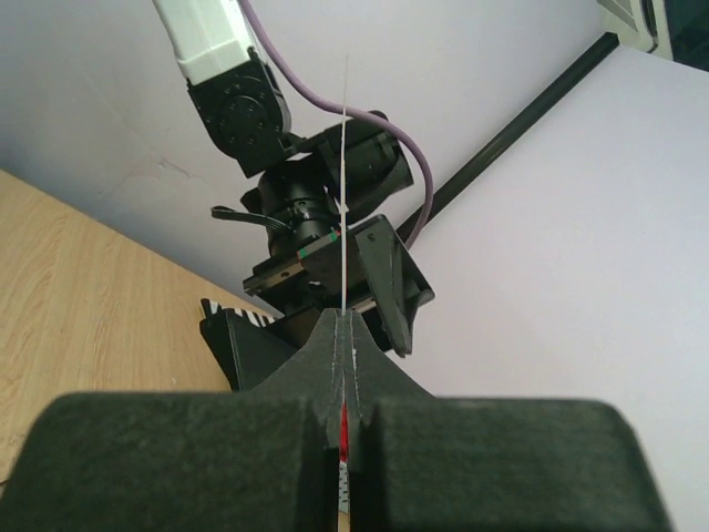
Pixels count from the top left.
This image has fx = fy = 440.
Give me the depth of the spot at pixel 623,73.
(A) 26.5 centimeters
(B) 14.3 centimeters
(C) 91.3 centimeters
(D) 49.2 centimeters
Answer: C
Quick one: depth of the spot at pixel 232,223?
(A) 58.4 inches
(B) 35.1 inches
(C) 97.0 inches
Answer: B
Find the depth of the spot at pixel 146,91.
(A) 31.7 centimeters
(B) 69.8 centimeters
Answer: B
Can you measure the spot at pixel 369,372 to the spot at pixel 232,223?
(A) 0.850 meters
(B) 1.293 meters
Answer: A
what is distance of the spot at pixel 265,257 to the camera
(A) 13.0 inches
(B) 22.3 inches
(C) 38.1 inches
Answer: C
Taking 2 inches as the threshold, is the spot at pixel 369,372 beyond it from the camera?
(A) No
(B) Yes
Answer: B
